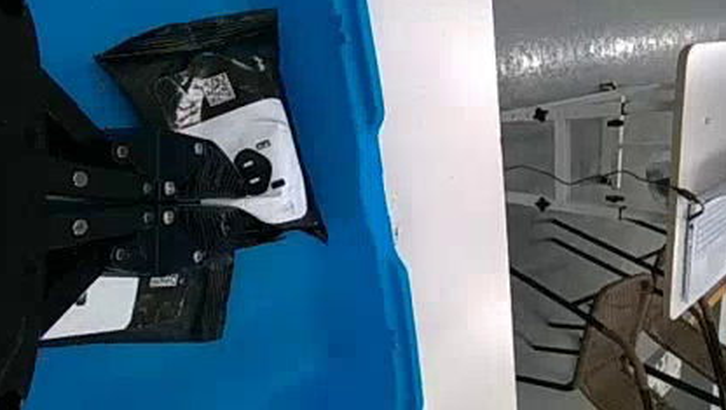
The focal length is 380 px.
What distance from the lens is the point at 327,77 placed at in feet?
0.660

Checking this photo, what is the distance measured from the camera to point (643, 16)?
1.998 meters

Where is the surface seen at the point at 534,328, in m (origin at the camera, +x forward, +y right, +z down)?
(1.844, 0.842, 0.608)

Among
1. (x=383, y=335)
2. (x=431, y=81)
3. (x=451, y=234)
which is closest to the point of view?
(x=383, y=335)

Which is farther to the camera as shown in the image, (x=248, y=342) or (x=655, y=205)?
(x=655, y=205)

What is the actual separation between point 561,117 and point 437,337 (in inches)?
36.08

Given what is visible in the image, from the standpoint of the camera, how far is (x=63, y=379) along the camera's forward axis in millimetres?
198

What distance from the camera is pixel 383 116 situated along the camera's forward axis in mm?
196

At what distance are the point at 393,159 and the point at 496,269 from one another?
0.594 ft

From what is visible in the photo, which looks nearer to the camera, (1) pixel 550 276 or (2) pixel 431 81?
(2) pixel 431 81

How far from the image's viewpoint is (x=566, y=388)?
4.370ft

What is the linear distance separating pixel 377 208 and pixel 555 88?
1.780 metres

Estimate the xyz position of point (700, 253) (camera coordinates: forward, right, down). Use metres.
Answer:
(0.850, 0.767, 0.111)

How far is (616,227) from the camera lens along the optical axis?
6.876ft

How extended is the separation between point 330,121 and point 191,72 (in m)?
0.075

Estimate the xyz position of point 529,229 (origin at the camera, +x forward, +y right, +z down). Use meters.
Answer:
(1.705, 0.754, 0.110)

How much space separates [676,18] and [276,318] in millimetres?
2968

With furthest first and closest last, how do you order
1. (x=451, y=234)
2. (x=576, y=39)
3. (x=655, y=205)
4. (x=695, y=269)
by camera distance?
(x=655, y=205) → (x=576, y=39) → (x=695, y=269) → (x=451, y=234)

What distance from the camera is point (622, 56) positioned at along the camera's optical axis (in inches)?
76.57

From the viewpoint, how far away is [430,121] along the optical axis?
31.2cm

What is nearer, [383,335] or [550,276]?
[383,335]

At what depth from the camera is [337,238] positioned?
0.795 feet

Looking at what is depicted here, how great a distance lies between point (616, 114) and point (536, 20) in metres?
0.839
